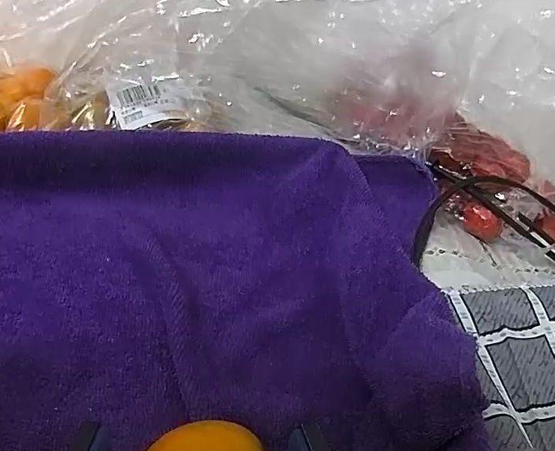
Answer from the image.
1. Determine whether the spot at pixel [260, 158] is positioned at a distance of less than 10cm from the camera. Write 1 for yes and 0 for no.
0
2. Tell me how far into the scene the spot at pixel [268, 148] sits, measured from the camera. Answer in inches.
8.9in
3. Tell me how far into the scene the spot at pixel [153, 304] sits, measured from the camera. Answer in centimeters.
17.2cm
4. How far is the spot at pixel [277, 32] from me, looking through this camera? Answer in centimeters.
23.0cm
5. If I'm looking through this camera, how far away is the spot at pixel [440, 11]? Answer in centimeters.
20.4cm
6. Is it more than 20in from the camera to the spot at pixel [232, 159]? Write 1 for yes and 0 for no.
0
